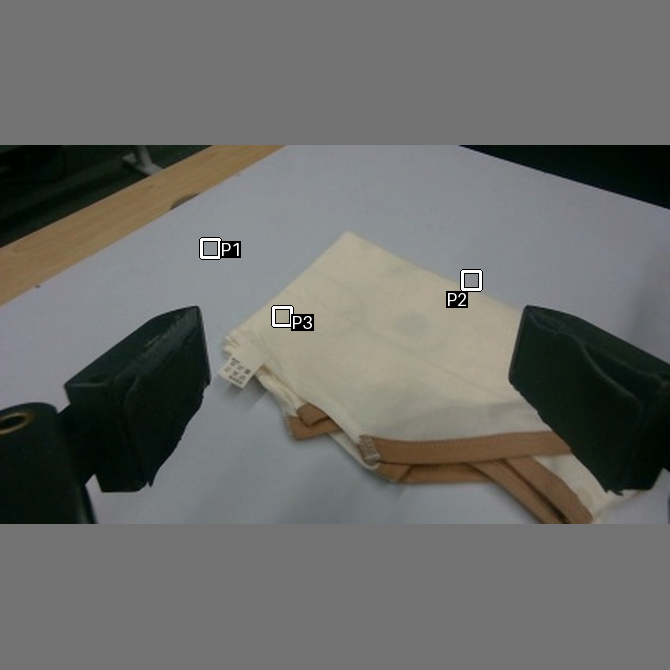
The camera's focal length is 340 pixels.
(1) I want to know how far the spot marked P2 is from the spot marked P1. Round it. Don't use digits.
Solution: twenty-one centimetres
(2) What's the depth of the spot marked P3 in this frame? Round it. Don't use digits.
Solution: twenty-three centimetres
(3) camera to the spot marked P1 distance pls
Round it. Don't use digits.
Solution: twenty-eight centimetres
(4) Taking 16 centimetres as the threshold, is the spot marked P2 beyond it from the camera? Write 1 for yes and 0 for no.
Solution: 1
